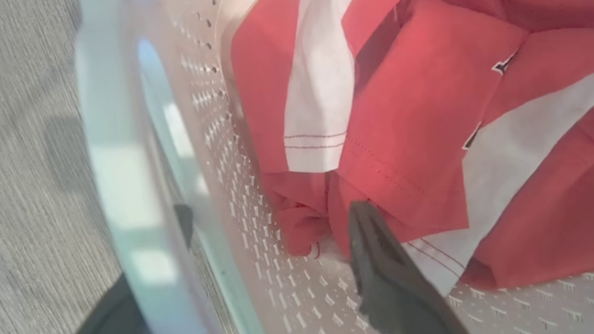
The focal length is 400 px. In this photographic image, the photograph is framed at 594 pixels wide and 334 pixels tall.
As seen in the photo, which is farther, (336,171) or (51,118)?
(51,118)

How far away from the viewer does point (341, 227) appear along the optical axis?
0.200 m

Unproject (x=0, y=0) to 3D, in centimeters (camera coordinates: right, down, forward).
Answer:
(-16.3, -9.2, 20.6)

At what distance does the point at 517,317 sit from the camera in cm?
18.3

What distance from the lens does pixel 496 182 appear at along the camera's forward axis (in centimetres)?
18.1

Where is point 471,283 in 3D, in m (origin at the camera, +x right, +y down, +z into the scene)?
(0.089, 0.060, 0.204)

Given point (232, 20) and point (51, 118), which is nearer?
point (232, 20)

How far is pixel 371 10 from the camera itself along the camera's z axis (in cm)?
17.4

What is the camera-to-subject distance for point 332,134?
0.189 meters

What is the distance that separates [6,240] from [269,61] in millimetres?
201

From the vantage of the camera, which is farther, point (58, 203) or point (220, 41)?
point (58, 203)

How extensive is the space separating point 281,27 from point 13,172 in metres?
0.183

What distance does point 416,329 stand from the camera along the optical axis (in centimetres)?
7.1

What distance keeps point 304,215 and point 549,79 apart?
0.413 feet

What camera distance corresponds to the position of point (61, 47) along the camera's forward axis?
21.7cm

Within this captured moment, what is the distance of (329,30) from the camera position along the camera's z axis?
17.6 cm

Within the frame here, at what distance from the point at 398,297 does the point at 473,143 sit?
0.123 meters
